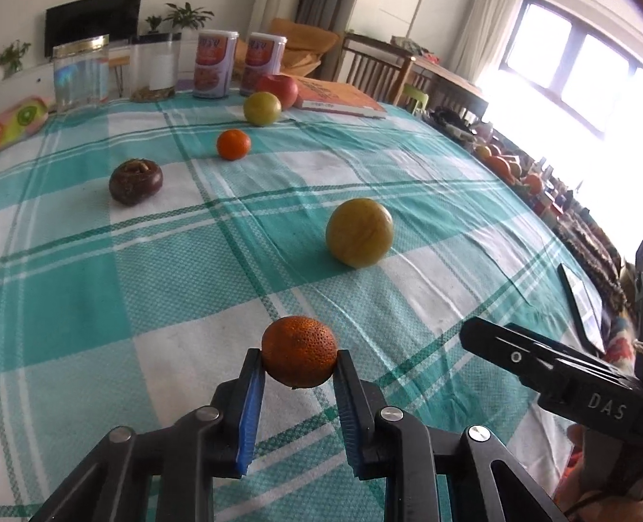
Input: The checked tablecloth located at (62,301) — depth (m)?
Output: 0.124
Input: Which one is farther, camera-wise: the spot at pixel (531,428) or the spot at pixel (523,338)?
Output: spot at pixel (531,428)
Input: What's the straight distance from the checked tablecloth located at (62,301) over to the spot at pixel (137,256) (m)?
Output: 0.059
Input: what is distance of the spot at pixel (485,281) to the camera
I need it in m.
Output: 0.262
